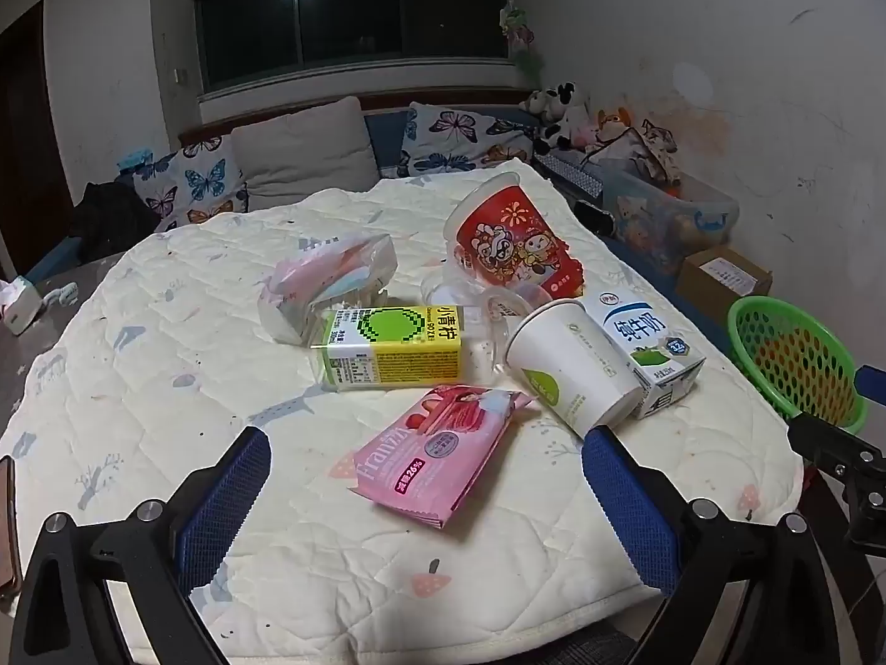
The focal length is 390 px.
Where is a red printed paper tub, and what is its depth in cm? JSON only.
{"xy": [498, 230], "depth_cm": 31.1}
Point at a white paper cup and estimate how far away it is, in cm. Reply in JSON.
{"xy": [557, 349], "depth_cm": 23.9}
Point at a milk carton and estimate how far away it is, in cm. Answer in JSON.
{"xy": [654, 351], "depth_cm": 24.8}
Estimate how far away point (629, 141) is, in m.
1.188
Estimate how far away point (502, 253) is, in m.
0.315
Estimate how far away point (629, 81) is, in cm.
118.9
